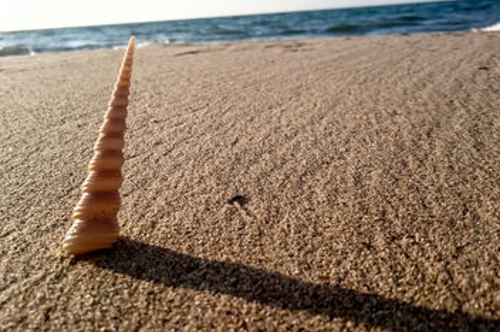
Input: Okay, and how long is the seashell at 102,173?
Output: 5.2 cm
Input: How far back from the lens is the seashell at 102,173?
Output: 11.4 cm
